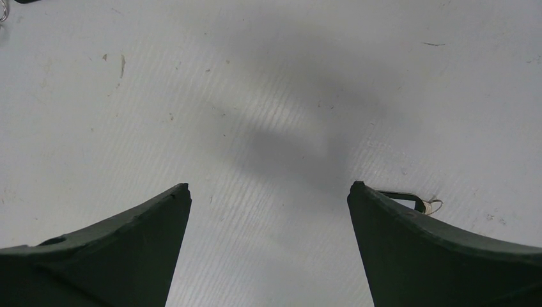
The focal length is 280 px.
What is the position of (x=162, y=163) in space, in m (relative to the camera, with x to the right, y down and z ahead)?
(-0.090, 0.006, 0.227)

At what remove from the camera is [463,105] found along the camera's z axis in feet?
0.633

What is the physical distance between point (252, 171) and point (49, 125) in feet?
0.593

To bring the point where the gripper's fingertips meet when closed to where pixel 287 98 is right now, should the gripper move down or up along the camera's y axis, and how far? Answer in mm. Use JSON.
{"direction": "up", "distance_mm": 61}

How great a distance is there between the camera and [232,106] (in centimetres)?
21.3

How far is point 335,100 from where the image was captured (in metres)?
0.203

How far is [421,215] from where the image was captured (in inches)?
3.78

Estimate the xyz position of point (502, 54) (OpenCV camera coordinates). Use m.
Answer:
(0.156, -0.069, 0.185)

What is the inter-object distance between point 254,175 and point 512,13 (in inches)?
8.19

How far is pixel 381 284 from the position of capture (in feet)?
0.351

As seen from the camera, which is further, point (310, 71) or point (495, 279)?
point (310, 71)

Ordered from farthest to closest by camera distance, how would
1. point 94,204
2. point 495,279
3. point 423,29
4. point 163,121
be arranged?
point 94,204
point 163,121
point 423,29
point 495,279

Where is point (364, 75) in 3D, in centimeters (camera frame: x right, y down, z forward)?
(6.7, -5.8, 19.8)

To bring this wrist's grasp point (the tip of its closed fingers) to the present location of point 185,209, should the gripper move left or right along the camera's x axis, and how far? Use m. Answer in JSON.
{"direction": "left", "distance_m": 0.043}

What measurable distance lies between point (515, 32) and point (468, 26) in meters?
0.030

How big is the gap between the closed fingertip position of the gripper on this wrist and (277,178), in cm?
6.8

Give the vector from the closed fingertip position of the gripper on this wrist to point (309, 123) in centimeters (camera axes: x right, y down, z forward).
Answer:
(2.9, -4.2, 5.9)

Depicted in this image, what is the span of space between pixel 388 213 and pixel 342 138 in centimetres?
11.2

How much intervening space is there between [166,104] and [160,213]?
13.3cm

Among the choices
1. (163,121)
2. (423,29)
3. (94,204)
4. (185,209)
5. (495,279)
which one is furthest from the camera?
(94,204)

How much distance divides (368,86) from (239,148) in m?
0.107

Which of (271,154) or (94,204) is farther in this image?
(94,204)

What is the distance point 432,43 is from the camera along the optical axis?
189 millimetres

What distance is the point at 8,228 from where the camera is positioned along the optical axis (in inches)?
10.11

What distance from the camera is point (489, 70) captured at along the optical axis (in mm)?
187

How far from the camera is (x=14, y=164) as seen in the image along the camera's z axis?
0.804 feet

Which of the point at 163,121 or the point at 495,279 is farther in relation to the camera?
the point at 163,121
